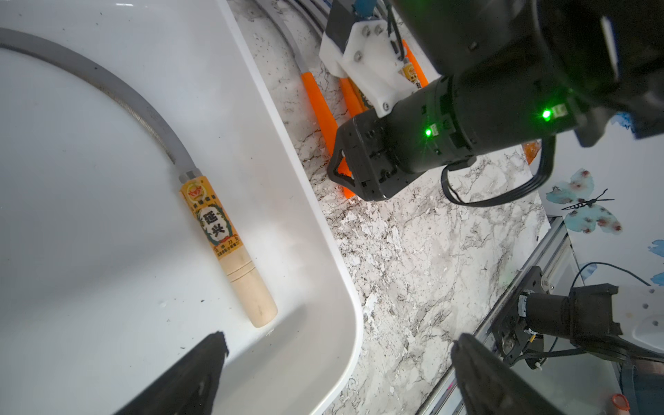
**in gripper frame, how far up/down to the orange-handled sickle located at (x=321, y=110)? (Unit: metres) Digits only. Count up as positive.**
0.064

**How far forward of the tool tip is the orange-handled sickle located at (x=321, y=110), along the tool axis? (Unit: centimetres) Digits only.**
22.4

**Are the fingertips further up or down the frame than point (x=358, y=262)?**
down

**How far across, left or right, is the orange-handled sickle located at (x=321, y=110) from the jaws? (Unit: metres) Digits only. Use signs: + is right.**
-0.014

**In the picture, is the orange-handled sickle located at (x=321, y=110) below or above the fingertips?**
above

